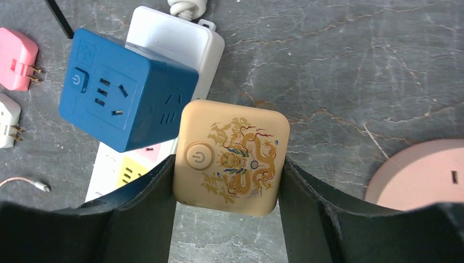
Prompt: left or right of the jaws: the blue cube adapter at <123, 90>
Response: Left, judging by the image.

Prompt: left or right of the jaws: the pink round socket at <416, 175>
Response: Right, judging by the image.

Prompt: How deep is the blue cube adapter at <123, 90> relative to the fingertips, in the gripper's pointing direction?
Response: Looks like 2.1 centimeters.

